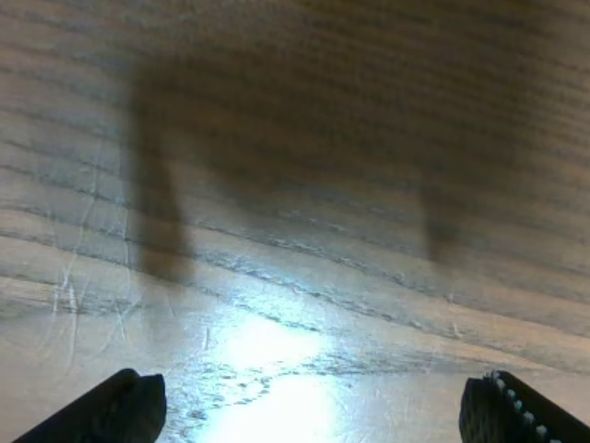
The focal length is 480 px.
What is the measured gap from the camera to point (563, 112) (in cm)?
11.3

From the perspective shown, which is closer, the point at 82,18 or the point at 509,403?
the point at 509,403

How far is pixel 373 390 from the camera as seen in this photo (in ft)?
0.43

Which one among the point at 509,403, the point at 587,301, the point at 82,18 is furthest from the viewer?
the point at 587,301

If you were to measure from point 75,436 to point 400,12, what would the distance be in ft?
0.33

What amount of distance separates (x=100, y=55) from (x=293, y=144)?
4.6 cm

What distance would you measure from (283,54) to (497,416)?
0.280 ft

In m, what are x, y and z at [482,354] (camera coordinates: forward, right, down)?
(0.130, 0.052, 0.037)

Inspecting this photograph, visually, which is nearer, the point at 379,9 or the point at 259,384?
the point at 379,9

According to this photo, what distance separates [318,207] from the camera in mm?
117

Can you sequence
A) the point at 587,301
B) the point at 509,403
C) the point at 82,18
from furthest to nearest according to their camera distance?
1. the point at 587,301
2. the point at 82,18
3. the point at 509,403

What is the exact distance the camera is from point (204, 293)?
12.1 centimetres

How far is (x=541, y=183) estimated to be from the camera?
0.12m

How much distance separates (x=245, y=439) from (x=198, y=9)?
110mm

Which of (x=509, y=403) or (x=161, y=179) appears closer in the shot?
(x=509, y=403)

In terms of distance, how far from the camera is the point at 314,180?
115 mm

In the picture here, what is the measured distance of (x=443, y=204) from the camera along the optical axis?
0.12 metres

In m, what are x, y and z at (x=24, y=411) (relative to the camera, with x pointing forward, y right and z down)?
(0.128, -0.071, 0.050)

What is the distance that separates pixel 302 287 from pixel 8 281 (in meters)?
0.07

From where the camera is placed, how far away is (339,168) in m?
0.11

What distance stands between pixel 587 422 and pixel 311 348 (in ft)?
0.29

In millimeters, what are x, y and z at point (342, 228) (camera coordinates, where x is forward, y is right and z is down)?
(118, 12, 2)

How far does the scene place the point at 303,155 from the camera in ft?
0.37
